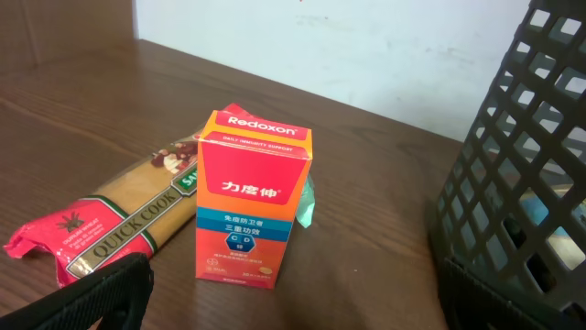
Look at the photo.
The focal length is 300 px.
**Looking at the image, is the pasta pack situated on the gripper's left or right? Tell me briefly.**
From what I can see, left.

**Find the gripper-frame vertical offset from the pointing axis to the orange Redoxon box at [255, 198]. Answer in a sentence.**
It's 0.034 m down in the gripper's frame.

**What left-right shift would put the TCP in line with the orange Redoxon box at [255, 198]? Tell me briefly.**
0.026 m to the left or so.

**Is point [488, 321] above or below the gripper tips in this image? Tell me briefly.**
In the image, point [488, 321] is below the gripper tips.

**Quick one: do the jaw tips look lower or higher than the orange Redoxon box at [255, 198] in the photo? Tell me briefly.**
The jaw tips are lower in the photo.

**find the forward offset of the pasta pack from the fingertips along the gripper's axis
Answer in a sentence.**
I'd say 0.130 m.

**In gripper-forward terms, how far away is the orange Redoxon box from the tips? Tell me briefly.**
0.096 m in the pointing direction.

